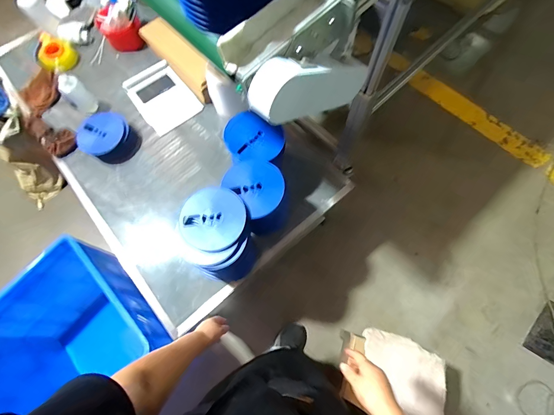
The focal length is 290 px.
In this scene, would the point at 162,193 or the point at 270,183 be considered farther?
the point at 162,193

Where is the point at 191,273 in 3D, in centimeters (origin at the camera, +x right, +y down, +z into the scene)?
(-28.2, 21.8, 94.7)

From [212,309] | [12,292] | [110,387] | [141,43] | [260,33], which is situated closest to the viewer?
[110,387]

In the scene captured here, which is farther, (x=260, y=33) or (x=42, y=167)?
(x=42, y=167)

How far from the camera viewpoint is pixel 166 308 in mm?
929

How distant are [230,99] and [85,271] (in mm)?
937

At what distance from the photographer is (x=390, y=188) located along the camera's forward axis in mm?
1473

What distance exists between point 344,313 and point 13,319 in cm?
135.2

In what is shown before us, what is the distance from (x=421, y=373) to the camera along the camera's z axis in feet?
3.234

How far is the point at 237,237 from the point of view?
0.734 metres

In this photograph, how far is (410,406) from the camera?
0.901 metres

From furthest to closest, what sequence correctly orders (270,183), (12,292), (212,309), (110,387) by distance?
1. (12,292)
2. (212,309)
3. (270,183)
4. (110,387)

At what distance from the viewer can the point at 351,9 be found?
48.7cm

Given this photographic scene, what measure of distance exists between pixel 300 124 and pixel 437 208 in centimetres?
81.4

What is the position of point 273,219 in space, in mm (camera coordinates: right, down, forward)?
(-12, 42, 992)

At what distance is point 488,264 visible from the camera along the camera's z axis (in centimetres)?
131.0

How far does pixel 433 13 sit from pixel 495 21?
506mm

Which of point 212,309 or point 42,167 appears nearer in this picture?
point 212,309

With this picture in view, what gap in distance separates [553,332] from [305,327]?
1.063 m

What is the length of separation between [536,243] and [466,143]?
1.998 feet

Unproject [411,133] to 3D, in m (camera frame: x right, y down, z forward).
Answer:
(0.756, -0.415, 1.615)

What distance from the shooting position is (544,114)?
1511 millimetres

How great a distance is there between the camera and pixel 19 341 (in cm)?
117.3
